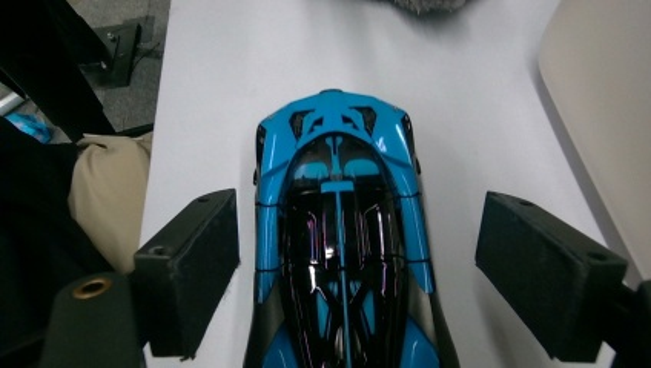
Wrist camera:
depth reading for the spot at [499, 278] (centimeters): 8.3
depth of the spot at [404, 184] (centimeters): 12.9
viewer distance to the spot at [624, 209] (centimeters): 12.6
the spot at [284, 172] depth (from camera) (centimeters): 13.4
